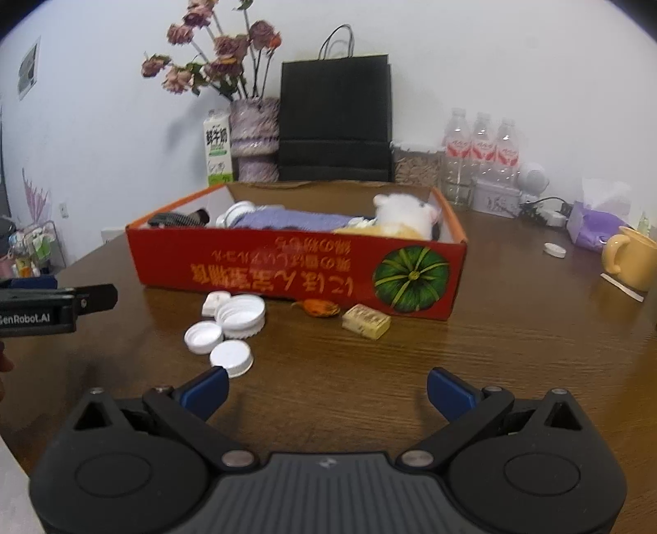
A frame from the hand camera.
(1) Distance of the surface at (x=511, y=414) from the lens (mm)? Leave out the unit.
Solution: 75
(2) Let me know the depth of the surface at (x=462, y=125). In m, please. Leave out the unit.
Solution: 0.576
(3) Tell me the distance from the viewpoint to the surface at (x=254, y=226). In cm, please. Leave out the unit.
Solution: 26.8
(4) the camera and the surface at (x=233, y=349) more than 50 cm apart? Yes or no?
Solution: no
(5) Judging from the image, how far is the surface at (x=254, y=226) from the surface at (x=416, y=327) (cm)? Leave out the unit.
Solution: 16.7
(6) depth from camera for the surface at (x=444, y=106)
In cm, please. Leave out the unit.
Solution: 58.6
